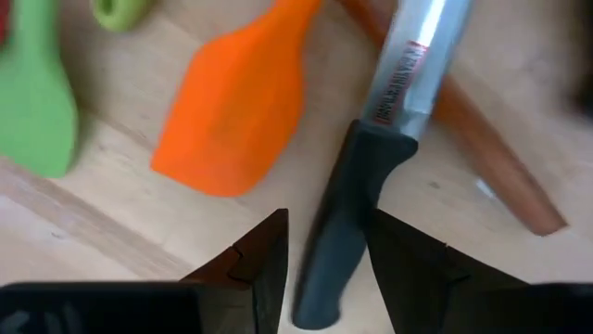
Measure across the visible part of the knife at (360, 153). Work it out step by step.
Real size ≈ 1.9 cm
Opposite edges: (341, 146), (394, 167)
Size in pixels = √((394 - 341)² + (167 - 146)²) = 57 px
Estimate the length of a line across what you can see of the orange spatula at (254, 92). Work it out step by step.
Real size ≈ 3.6 cm
Opposite edges: (188, 67), (302, 111)
Size in pixels = √((302 - 188)² + (111 - 67)²) = 122 px
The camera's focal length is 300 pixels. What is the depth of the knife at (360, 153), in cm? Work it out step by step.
Depth = focal length × real size / size in pixels = 300 × 1.9 / 57 = 10.0 cm
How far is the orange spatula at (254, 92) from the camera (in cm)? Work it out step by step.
Depth = focal length × real size / size in pixels = 300 × 3.6 / 122 = 8.9 cm
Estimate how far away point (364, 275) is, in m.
0.136
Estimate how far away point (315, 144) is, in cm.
11.2
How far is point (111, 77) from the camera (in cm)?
11.1
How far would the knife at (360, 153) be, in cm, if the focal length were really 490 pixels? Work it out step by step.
Depth = focal length × real size / size in pixels = 490 × 1.9 / 57 = 16.3 cm
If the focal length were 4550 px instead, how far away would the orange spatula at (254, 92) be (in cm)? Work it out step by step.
Depth = focal length × real size / size in pixels = 4550 × 3.6 / 122 = 134.3 cm
